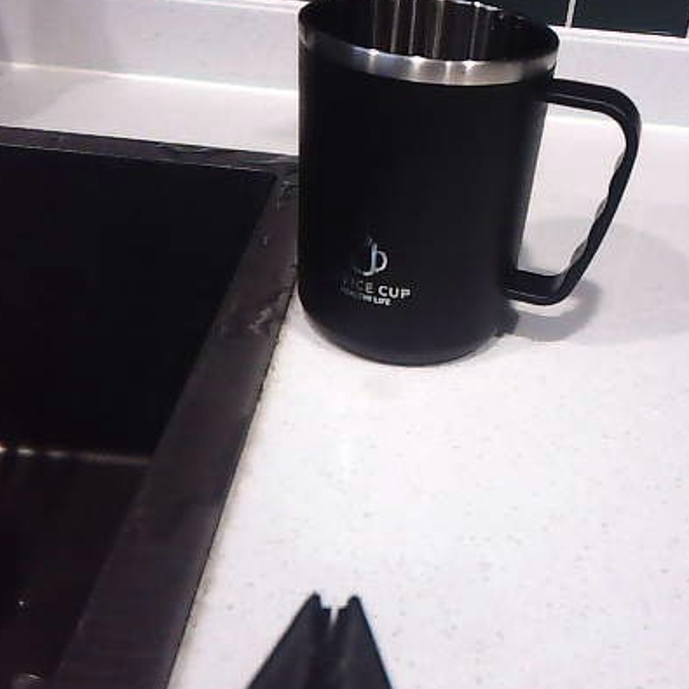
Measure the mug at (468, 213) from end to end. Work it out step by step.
Real size ≈ 12.8 cm
Edge pixels: (467, 353), (470, 3)
Size in the image = √((470 − 467)² + (353 − 3)²) = 350 px
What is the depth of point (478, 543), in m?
0.222
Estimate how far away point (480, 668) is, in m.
0.190
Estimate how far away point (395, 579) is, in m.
0.209
